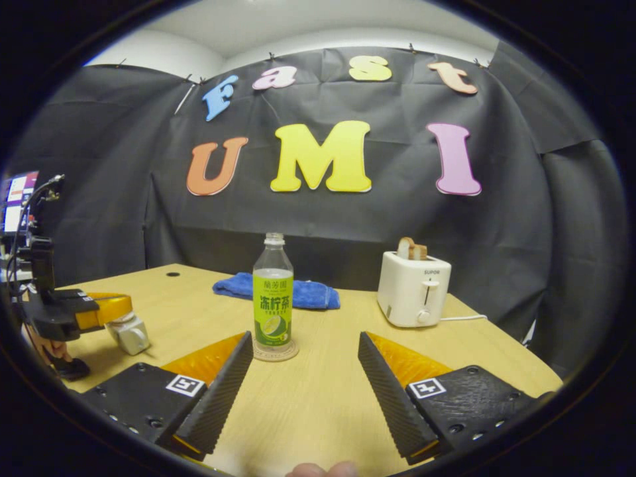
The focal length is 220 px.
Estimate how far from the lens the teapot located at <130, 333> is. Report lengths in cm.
Somewhere near 17.7 centimetres.
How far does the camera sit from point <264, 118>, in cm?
73.9 centimetres, roughly.
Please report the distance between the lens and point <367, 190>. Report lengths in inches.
It's about 26.0 inches away.
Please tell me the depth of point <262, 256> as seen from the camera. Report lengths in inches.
About 11.0 inches from the camera.
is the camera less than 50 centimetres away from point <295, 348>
Yes
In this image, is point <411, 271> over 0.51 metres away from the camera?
No
